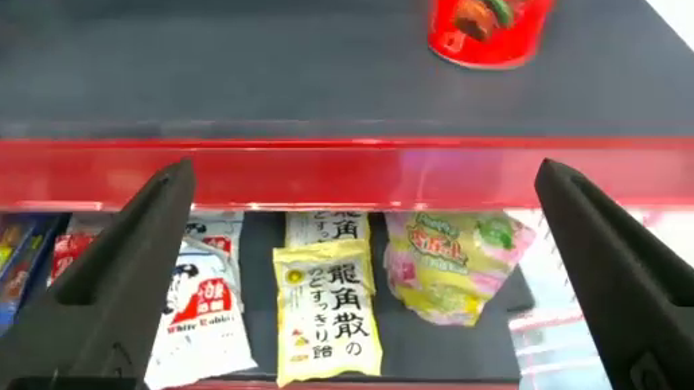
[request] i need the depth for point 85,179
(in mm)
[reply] 242
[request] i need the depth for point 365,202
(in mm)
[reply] 254
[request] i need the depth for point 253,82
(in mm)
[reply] 271
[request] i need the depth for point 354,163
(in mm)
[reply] 242
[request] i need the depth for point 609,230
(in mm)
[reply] 94
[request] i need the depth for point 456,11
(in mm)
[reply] 255
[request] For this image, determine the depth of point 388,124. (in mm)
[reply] 245
